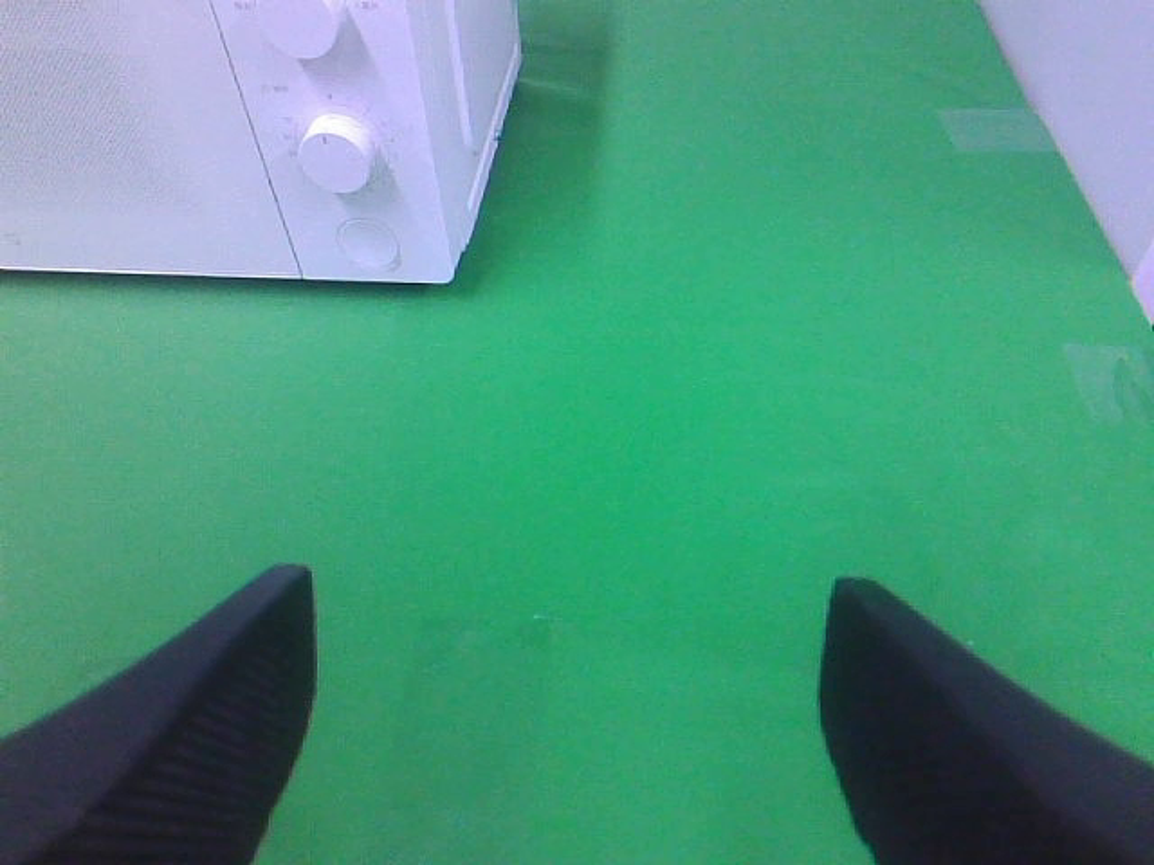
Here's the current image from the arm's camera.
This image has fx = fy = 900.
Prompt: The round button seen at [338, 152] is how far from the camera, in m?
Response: 0.451 meters

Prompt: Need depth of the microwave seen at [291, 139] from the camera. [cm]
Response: 46.5 centimeters

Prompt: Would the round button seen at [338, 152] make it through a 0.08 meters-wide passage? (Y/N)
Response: Y

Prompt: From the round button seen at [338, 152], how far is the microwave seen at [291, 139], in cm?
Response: 3.3 centimeters

